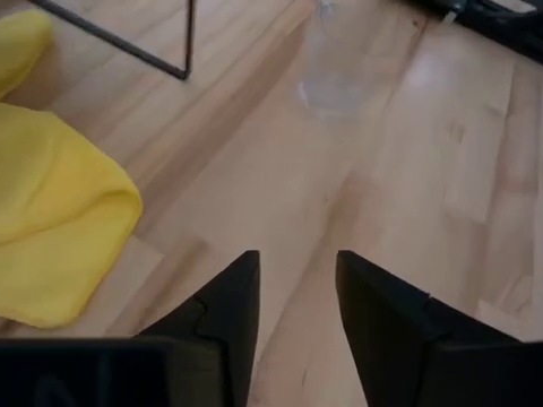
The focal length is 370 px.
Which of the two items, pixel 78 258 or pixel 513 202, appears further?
pixel 513 202

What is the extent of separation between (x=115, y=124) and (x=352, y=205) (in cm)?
21.2

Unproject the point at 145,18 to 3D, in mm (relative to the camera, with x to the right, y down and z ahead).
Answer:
(-134, -197, 388)

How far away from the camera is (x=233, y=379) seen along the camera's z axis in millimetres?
71

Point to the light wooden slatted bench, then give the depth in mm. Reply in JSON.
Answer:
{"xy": [492, 204], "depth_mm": 364}

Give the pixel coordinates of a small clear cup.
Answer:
(333, 78)

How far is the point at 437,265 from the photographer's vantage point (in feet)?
1.013

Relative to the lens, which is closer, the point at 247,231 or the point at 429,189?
the point at 247,231

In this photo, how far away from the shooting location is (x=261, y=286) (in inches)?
10.28

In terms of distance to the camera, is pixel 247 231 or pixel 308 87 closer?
pixel 247 231

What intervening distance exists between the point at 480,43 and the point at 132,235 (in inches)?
21.82

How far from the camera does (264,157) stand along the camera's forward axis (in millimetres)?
324

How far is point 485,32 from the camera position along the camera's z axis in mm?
547

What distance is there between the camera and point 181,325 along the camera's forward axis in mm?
63

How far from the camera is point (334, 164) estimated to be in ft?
1.119

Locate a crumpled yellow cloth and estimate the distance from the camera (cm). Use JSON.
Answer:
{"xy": [0, 216], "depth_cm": 22.6}

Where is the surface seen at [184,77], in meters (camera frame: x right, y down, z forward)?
(-0.083, -0.121, 0.352)

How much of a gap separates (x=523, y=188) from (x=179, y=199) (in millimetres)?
354

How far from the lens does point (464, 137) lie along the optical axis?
41.0 cm

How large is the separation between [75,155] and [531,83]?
575mm
